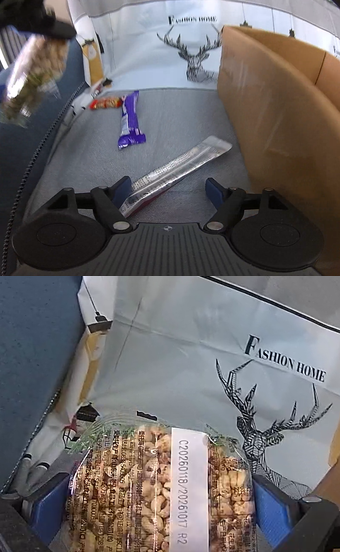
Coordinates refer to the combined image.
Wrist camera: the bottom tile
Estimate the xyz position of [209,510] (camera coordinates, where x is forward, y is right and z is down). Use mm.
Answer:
(116, 13, 32)

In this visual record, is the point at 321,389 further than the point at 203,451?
Yes

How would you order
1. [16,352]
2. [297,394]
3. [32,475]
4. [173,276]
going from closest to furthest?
[16,352] → [32,475] → [173,276] → [297,394]

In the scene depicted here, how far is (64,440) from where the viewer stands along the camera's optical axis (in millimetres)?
376

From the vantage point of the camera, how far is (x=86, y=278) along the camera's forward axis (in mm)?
358

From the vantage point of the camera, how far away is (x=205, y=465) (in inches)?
4.94

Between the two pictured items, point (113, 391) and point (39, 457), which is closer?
point (39, 457)

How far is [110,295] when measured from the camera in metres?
0.378

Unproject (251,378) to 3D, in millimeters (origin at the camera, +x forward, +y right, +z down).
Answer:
(475, 111, -48)

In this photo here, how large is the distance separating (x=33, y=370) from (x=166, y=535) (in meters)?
0.195

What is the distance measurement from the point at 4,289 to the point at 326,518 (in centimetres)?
28.0

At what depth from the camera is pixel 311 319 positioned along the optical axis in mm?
474

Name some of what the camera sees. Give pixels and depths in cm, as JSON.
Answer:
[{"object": "deer-print cloth", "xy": [268, 343], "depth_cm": 48.0}]

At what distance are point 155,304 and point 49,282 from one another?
0.530 feet

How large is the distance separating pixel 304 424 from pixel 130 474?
1.417 ft

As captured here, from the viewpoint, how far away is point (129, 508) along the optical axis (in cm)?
11.4

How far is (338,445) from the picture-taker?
511mm

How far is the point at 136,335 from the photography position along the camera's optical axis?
0.461 m
